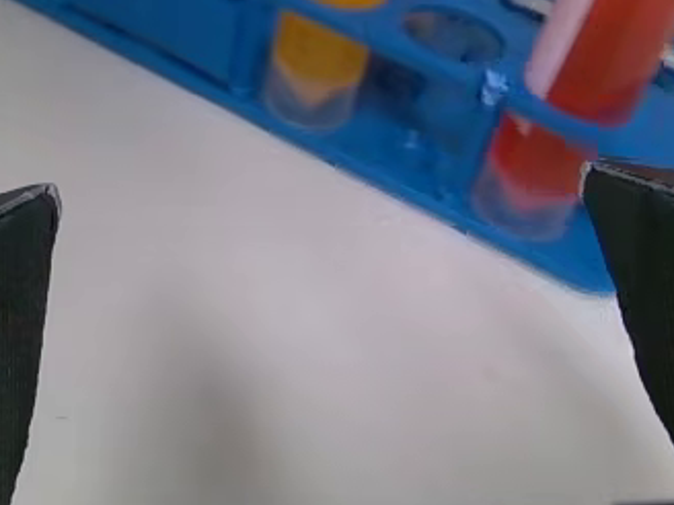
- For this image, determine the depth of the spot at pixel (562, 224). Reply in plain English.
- The spot at pixel (562, 224) appears at a camera distance of 22.9 centimeters.
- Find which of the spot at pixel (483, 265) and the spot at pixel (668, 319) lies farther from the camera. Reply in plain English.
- In terms of distance to the camera, between the spot at pixel (483, 265) and the spot at pixel (668, 319) the larger belongs to the spot at pixel (483, 265).
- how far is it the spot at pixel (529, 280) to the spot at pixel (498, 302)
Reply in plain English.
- The segment joining the spot at pixel (529, 280) and the spot at pixel (498, 302) has a length of 1.5 centimeters.
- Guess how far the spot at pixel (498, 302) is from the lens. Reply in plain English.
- The depth of the spot at pixel (498, 302) is 21.9 centimeters.
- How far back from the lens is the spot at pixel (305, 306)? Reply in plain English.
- The spot at pixel (305, 306) lies at roughly 20.0 centimeters from the camera.
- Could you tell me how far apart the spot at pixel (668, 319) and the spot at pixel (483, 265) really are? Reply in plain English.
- The distance of the spot at pixel (668, 319) from the spot at pixel (483, 265) is about 14.1 centimeters.
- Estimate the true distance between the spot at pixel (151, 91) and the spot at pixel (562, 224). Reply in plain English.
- The actual distance between the spot at pixel (151, 91) and the spot at pixel (562, 224) is close to 12.6 centimeters.
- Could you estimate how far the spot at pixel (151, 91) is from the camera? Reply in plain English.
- The distance from the camera to the spot at pixel (151, 91) is 24.2 centimeters.
